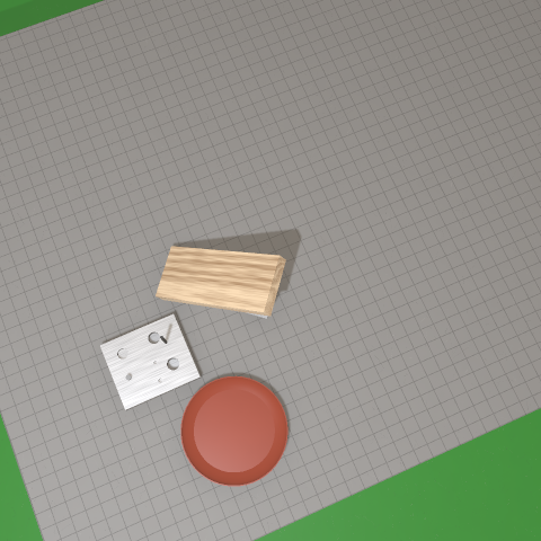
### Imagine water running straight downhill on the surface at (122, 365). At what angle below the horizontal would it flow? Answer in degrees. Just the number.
1

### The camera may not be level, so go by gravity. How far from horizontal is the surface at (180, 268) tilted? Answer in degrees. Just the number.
35

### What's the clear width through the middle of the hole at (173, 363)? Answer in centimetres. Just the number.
2

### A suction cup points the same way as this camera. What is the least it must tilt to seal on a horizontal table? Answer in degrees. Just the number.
14

